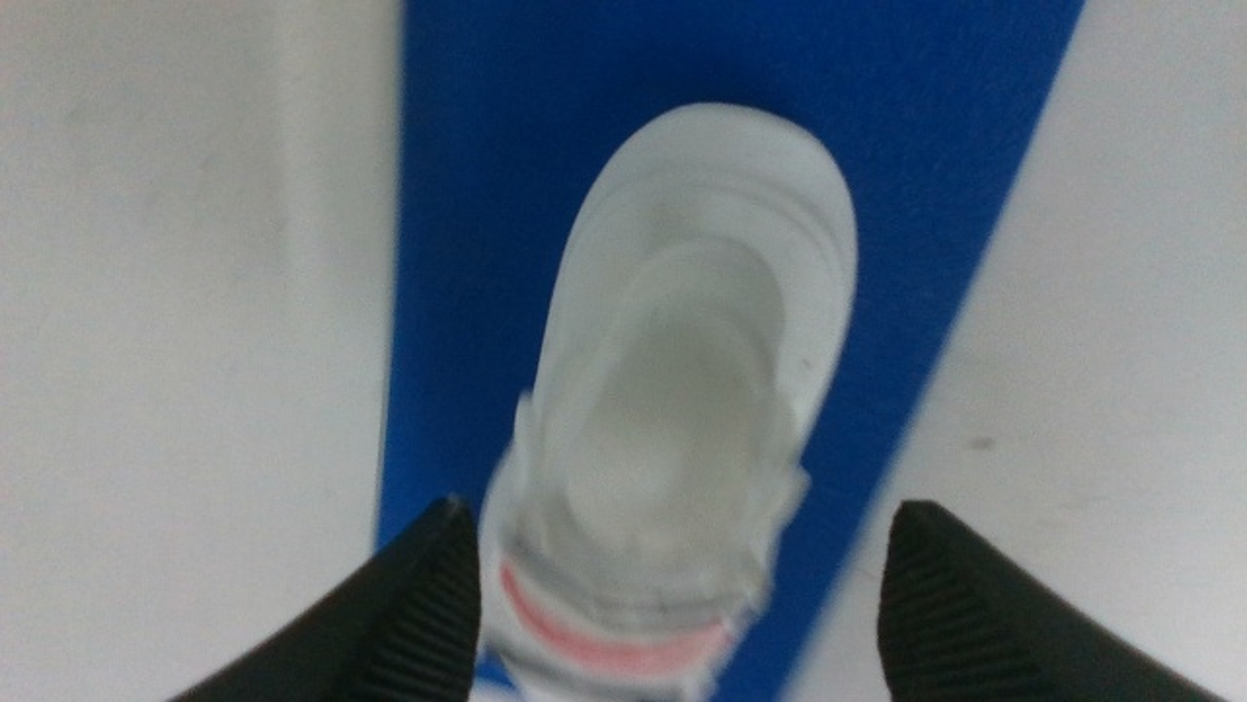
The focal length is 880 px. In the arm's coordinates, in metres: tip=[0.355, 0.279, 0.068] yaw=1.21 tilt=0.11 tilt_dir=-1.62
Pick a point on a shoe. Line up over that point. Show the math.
Shoe: pixel (671, 468)
Where the gripper would land: (682, 426)
Error right in the picture ≈ -0.002 m
Error up in the picture ≈ -0.008 m
Picture right, in the arm's axes = (cos(yaw), sin(yaw)) = (cos(1.21), sin(1.21)) = (0.353, 0.936)
Picture up, in the arm's axes = (-sin(yaw), cos(yaw)) = (-0.936, 0.353)
Move = error right × picture right + error up × picture up = -0.002 × (0.353, 0.936) + (-0.008) × (-0.936, 0.353) = (0.007, -0.005) m
Target = tip + move = (0.355, 0.279) + (0.007, -0.005) = (0.362, 0.274) m
Length of the move = √(0.007² + (-0.005)²) = 0.009 m
Lined up before moving (within 0.02 m)? 0.009 < 0.02, so yes
